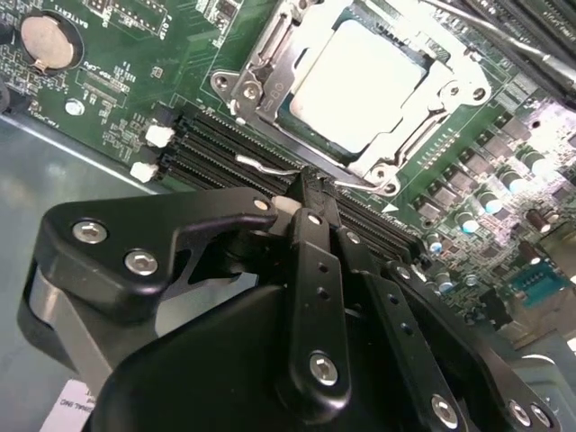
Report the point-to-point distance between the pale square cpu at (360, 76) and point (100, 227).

11.2 cm.

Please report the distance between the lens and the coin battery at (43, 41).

14.0 cm.

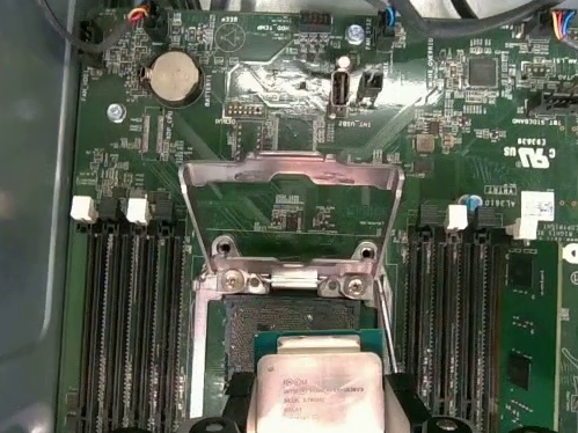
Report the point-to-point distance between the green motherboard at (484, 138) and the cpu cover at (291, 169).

7.8 cm.

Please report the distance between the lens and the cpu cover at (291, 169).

18.2 cm.

